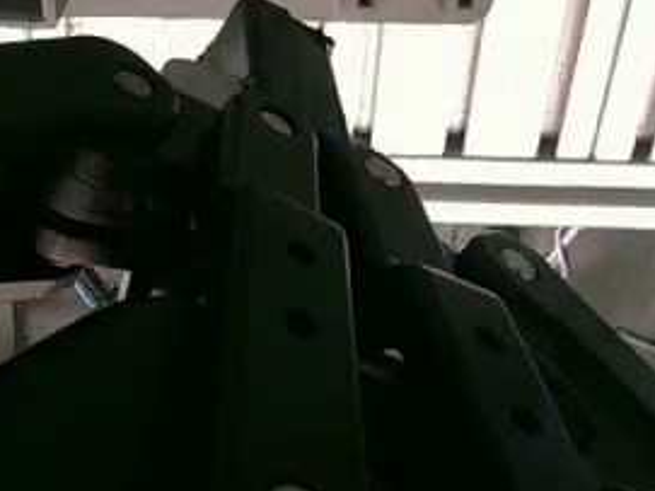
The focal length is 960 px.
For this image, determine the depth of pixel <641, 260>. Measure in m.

Maybe 1.524 m.

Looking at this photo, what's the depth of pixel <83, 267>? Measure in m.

It's 0.117 m away.

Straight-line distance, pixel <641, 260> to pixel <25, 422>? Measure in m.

Around 1.532 m, point to point.

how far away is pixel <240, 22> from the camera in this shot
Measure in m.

0.156 m, roughly.

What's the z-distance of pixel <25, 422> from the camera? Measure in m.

About 0.072 m.

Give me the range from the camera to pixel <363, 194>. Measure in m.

I'd estimate 0.125 m.

